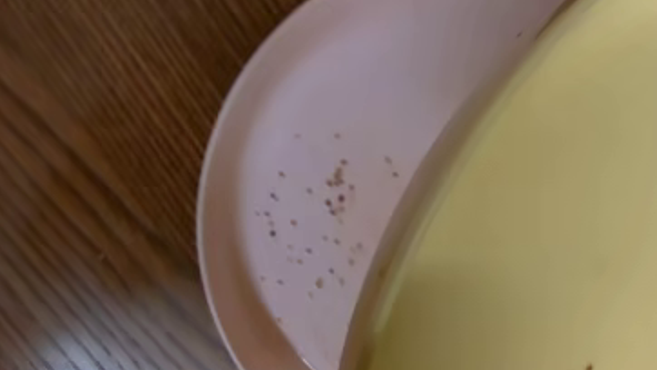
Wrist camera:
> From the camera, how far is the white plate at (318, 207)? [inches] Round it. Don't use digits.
nine inches
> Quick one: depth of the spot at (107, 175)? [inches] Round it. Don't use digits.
nine inches
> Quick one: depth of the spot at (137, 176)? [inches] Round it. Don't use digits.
nine inches
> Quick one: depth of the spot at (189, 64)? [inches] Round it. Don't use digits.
nine inches
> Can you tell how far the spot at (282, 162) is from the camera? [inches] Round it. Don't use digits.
nine inches
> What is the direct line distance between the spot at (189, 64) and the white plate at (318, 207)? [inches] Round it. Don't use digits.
three inches
